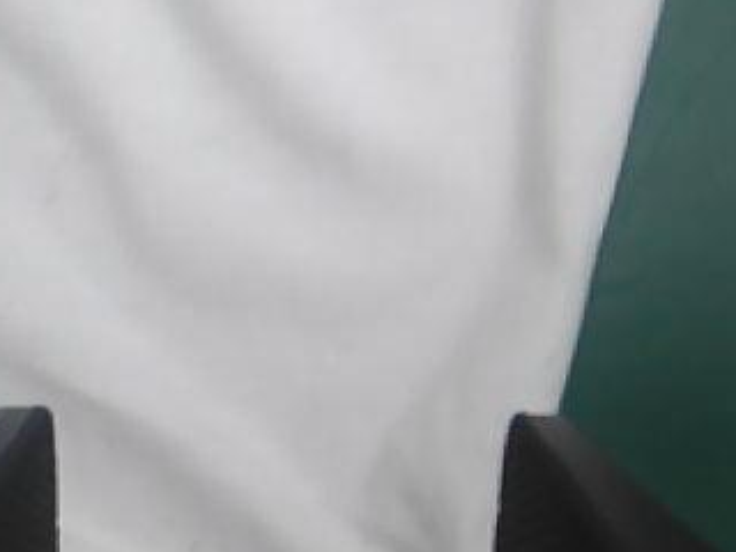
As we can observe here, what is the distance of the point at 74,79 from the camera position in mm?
298

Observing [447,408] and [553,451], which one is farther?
[447,408]

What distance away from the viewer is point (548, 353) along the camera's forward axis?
0.26 m

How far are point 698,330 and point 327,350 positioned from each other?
84 mm

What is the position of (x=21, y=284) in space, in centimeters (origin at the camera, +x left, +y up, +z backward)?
(9.3, -0.2, -30.2)

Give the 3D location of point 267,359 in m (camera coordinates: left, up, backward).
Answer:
(0.025, -0.021, -0.281)

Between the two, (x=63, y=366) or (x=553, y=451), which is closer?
(x=553, y=451)

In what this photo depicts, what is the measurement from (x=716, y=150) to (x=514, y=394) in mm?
70

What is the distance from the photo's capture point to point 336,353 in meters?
0.28

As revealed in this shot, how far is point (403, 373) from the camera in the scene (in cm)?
27.2

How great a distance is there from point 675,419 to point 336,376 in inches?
3.00

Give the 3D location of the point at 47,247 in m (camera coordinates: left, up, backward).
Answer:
(0.086, 0.008, -0.300)

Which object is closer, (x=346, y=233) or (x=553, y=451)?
(x=553, y=451)

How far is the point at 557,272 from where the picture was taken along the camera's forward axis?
0.26m

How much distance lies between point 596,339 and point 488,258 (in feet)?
0.10

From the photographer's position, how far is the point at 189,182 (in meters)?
0.29

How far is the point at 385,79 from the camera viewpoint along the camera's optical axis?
271mm

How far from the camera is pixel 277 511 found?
0.28 m

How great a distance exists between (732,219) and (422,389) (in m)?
0.08

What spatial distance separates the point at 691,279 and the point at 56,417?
0.16 m

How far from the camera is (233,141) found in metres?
0.28
